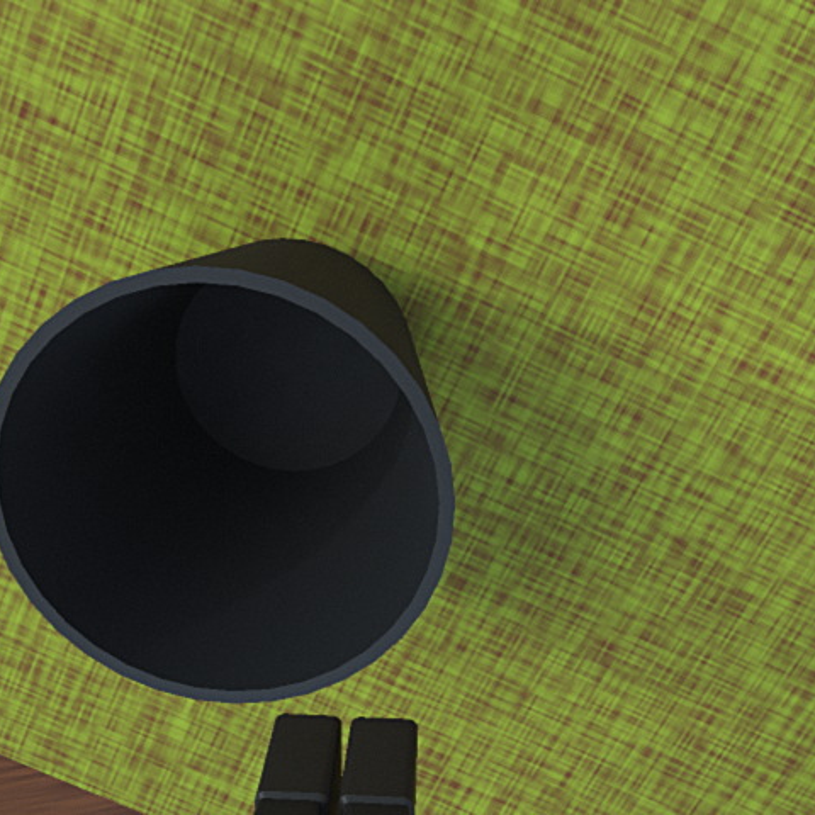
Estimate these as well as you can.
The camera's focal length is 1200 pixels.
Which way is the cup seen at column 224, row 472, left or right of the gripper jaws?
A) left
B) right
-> A
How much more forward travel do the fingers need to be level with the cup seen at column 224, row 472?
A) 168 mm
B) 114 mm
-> A
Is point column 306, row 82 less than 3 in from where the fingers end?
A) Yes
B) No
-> B
